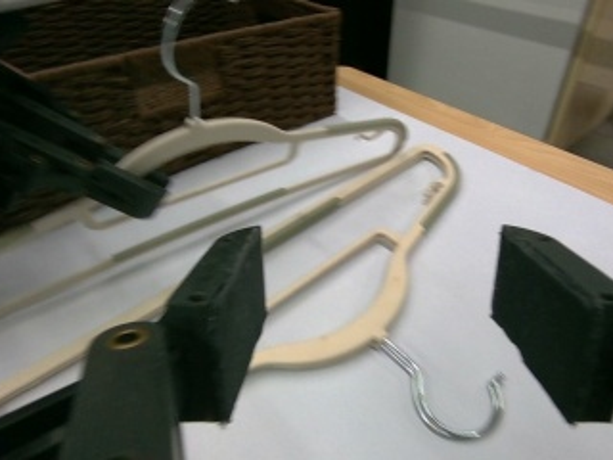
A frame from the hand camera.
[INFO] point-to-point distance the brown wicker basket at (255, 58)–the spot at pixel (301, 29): 58 mm
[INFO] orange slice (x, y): not in frame
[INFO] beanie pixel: not visible
